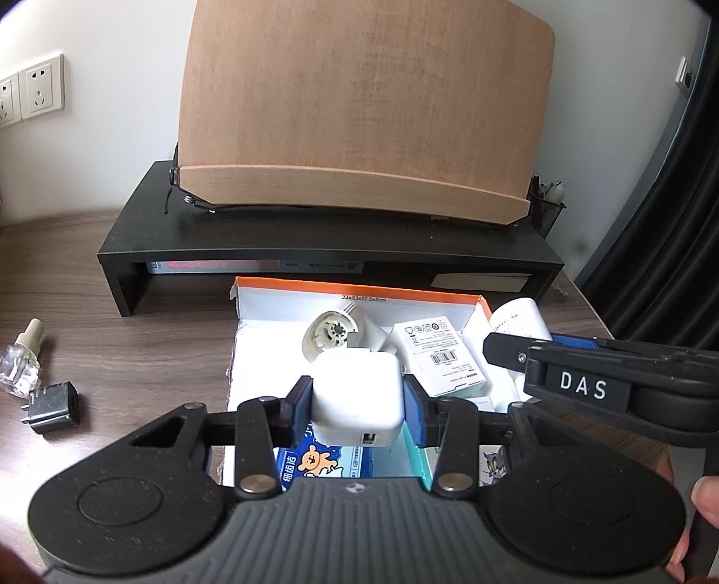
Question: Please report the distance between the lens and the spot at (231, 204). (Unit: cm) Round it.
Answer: 28 cm

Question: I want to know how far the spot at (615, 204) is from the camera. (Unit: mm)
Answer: 603 mm

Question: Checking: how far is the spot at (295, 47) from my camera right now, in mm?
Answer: 224 mm

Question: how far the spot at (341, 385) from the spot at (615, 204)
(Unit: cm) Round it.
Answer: 83 cm

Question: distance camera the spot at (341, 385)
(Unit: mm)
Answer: 140 mm

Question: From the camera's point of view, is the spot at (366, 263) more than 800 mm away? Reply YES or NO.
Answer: NO

